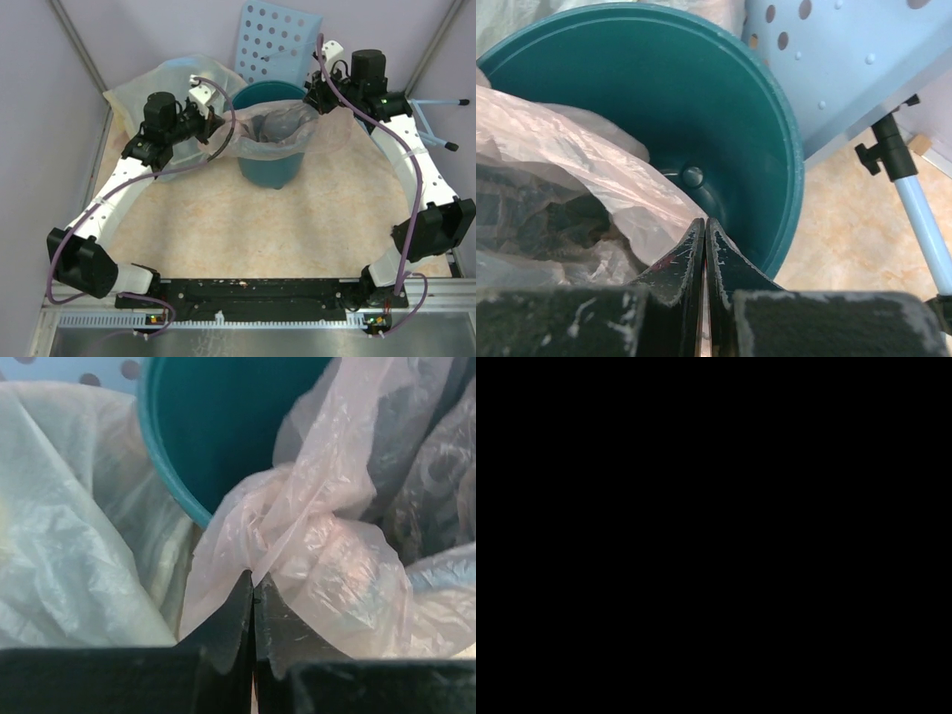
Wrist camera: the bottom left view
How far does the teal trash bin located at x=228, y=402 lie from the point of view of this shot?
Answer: 31.8 cm
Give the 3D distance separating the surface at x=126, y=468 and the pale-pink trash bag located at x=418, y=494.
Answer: 22.1 cm
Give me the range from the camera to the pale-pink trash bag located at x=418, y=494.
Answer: 26.1 cm
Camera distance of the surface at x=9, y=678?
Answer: 3.3 cm
